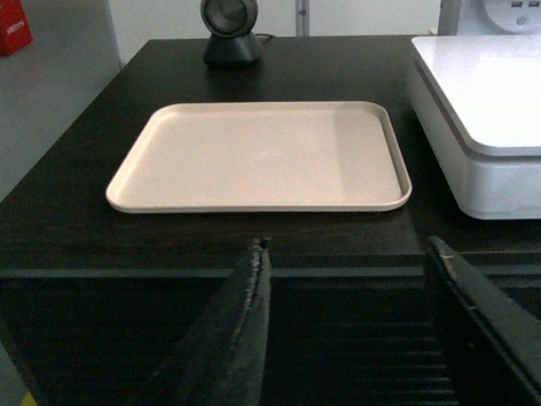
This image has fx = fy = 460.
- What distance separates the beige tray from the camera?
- 0.523 m.
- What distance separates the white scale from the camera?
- 0.376 m.
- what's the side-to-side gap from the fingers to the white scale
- About 0.176 m to the right.
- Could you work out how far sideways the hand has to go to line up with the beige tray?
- My estimate is 0.106 m to the left.
